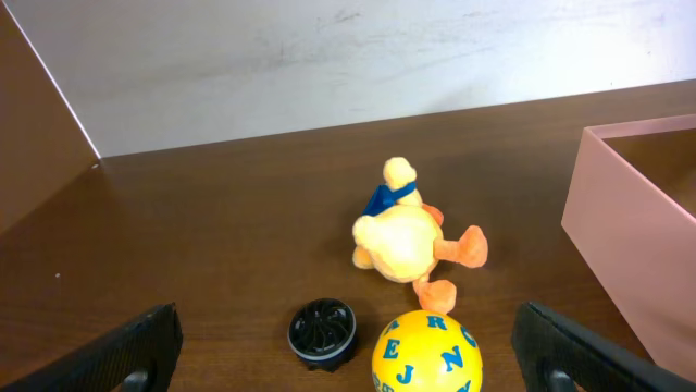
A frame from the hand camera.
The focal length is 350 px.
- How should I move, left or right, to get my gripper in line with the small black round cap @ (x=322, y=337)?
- left
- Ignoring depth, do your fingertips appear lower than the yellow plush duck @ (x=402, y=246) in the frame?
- yes
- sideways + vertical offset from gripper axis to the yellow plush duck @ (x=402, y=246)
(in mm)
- right 43 mm; down 89 mm
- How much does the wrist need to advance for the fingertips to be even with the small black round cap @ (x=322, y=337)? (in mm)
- 115 mm
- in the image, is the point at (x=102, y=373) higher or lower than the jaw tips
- lower
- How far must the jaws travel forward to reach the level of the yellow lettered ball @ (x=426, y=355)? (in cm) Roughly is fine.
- 7 cm
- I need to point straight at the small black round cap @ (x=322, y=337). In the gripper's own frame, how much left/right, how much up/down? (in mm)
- left 19 mm; down 133 mm
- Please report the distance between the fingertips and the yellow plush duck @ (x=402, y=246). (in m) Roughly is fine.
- 0.19 m
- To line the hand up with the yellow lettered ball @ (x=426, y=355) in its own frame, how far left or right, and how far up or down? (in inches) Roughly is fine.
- right 2 in; down 4 in
